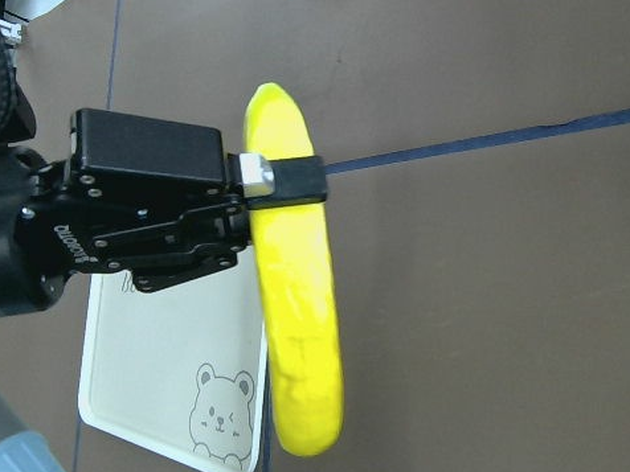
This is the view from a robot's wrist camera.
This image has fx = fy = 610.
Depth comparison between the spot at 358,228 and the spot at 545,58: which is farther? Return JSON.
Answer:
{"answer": "spot at 358,228"}
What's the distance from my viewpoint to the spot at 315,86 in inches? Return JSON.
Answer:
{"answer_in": 24.9}
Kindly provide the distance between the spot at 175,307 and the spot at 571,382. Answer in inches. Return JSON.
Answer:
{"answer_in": 19.2}
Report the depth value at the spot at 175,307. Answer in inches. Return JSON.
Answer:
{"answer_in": 29.8}
